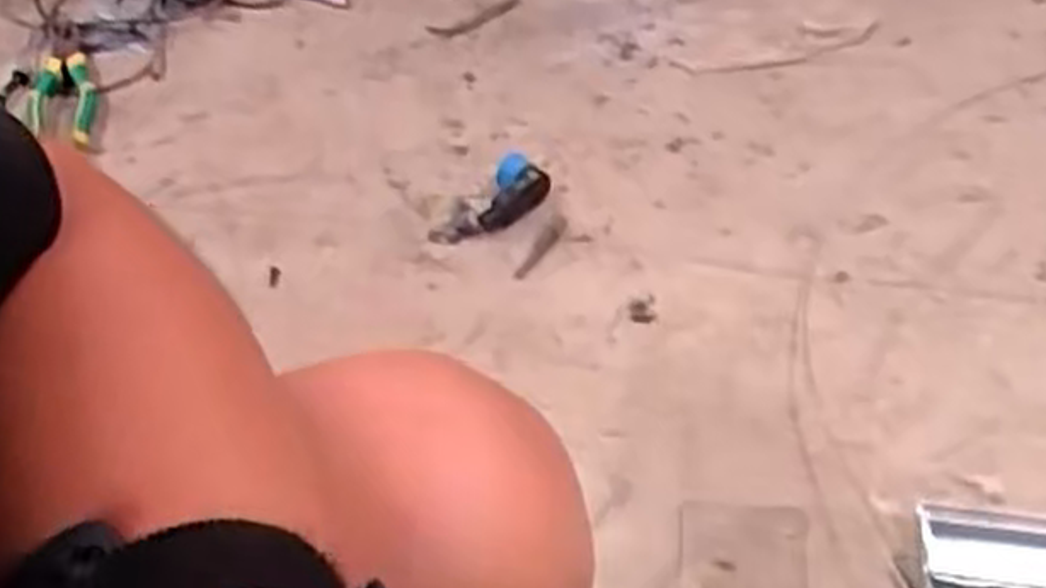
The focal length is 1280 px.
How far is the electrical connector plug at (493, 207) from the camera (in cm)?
105.4
